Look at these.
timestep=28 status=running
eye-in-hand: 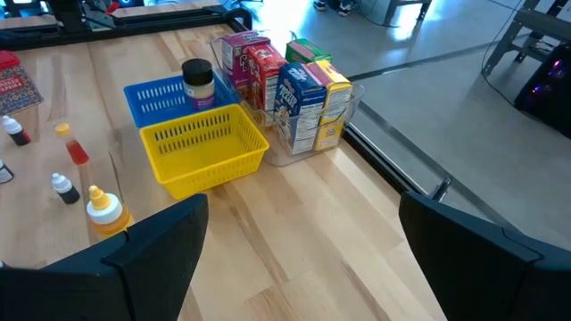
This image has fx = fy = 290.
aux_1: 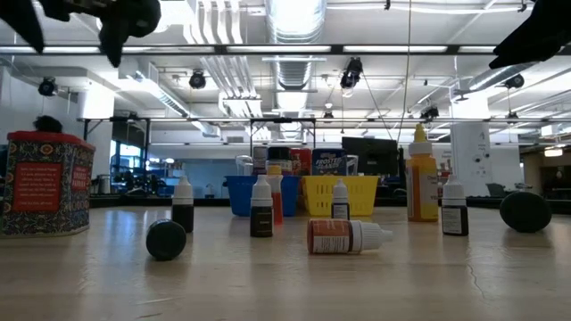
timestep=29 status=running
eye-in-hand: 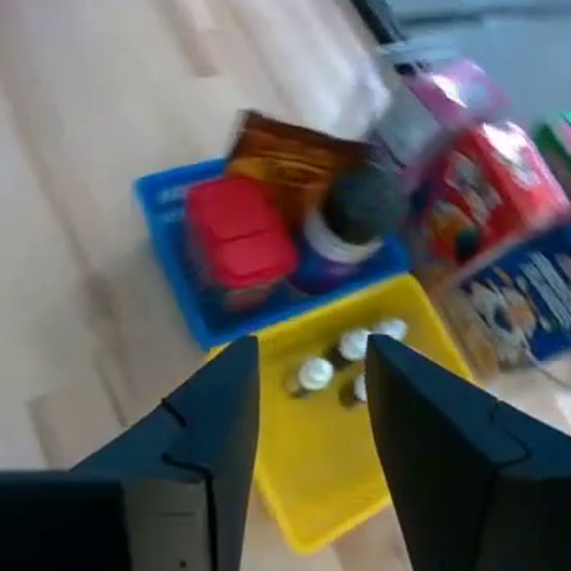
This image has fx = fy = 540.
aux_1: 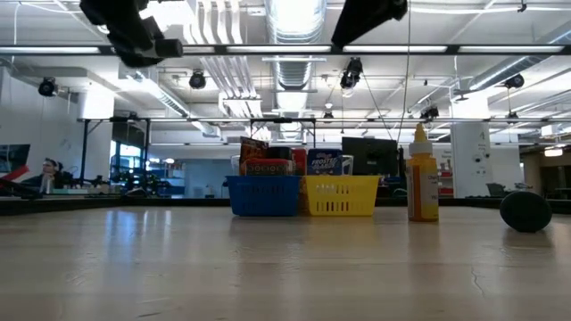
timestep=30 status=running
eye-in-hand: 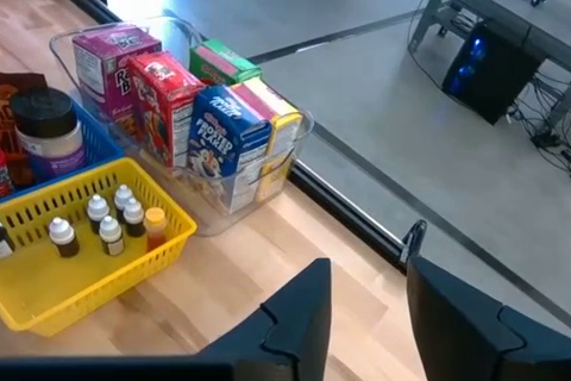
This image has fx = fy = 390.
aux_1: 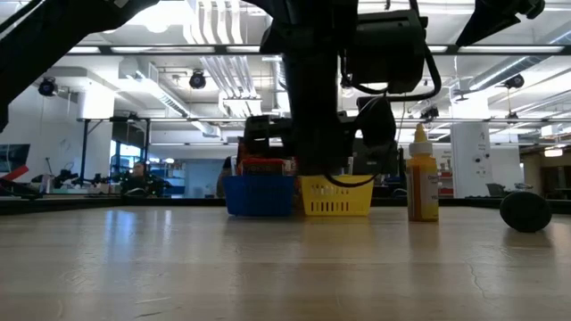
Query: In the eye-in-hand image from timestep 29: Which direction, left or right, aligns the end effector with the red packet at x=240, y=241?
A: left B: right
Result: A
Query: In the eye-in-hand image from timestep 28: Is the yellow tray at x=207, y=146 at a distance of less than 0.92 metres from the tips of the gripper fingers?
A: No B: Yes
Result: B
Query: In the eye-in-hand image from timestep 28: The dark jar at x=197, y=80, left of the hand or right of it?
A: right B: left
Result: B
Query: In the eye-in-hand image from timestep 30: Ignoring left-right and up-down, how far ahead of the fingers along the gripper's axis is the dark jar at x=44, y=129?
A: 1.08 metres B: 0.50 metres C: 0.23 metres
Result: C
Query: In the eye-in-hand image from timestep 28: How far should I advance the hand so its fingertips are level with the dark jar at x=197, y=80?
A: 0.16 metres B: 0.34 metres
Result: B
